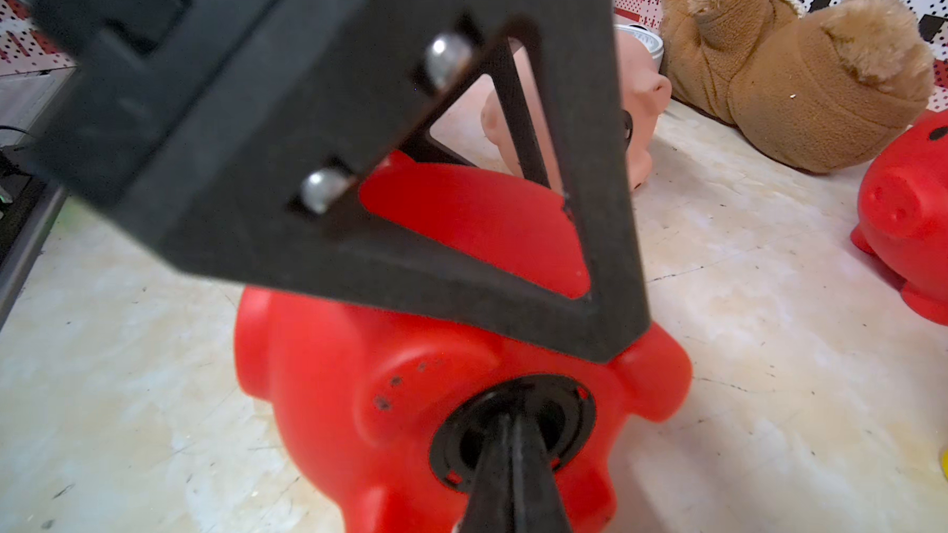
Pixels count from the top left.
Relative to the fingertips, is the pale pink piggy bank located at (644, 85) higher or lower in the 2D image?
Higher
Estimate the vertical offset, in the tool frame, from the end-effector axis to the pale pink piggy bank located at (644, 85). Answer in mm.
73 millimeters up
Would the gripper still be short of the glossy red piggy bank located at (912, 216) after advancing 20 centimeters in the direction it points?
No
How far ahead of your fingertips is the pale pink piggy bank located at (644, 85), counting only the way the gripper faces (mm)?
Approx. 161 millimeters
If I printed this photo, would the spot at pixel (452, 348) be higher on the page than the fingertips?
Yes
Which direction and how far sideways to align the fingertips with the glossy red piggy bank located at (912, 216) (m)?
0.202 meters to the right
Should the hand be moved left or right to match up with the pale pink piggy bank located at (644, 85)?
Right
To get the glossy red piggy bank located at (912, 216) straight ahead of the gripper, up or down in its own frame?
Up
